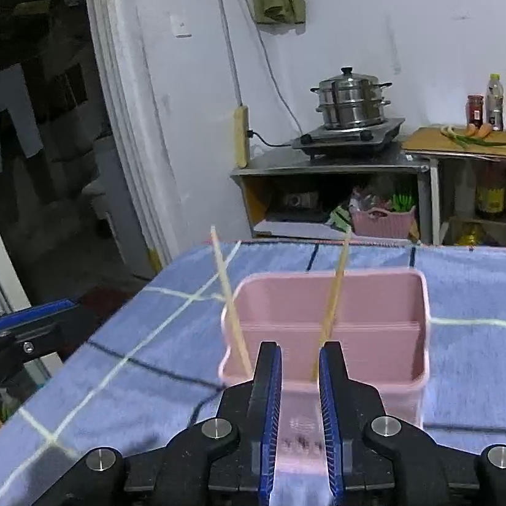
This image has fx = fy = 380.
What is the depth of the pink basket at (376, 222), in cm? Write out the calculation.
Real span ≈ 21.3 cm
Edge pixels: (352, 224), (413, 222)
Span in pixels = √((413 − 352)² + (224 − 222)²) = 61 px
Distance from the camera = focal length × real span / span in pixels = 380 × 21.3 / 61 = 132.7 cm
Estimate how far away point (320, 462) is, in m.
0.28
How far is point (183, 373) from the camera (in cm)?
41.8
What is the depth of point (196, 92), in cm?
120.3
